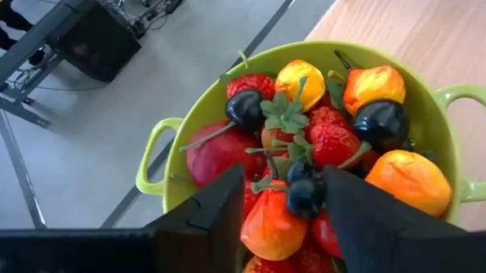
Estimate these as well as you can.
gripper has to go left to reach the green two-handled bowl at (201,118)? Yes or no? Yes.
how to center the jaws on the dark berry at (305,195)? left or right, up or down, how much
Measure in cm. 0.9 right / 1.0 down
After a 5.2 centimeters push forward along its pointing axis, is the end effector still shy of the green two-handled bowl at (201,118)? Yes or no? Yes.
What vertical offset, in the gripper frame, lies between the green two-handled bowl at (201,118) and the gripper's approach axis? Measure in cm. 0.1 up
